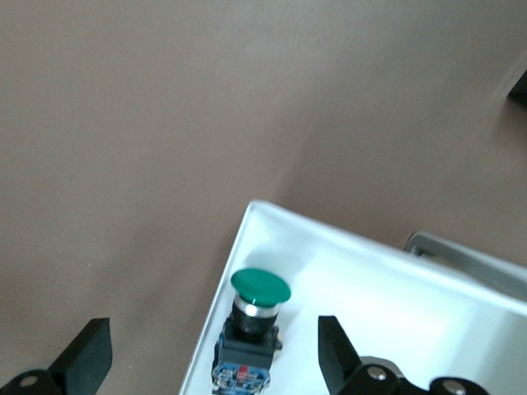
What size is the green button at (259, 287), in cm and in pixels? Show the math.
Actual span ≈ 3.7 cm
Opposite edges: (232, 278), (289, 297)
Apparent span = √((289 − 232)² + (297 − 278)²) = 60 px
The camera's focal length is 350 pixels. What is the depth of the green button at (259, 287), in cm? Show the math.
Distance from the camera = focal length × actual span ÷ apparent span = 350 × 3.7 ÷ 60 = 21.6 cm
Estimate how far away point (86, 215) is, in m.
0.315
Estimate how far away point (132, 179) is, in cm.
31.1
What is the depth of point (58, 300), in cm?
32.7
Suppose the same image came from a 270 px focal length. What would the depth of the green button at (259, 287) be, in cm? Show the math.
Distance from the camera = focal length × actual span ÷ apparent span = 270 × 3.7 ÷ 60 = 16.6 cm
